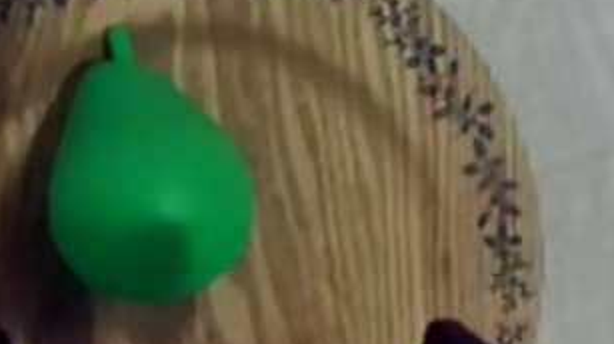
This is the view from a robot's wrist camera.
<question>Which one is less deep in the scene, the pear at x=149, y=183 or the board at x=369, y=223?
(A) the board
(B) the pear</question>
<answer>B</answer>
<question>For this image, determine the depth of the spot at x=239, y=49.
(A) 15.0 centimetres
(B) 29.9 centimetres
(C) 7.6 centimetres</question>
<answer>B</answer>
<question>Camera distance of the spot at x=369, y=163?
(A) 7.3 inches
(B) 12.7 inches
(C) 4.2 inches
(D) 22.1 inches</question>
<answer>B</answer>
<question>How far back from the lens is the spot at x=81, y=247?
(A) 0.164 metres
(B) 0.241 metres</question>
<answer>B</answer>
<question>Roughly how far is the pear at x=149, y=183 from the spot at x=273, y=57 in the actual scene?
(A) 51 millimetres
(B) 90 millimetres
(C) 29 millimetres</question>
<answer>B</answer>
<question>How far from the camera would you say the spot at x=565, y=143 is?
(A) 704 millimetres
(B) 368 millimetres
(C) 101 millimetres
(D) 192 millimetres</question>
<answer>B</answer>
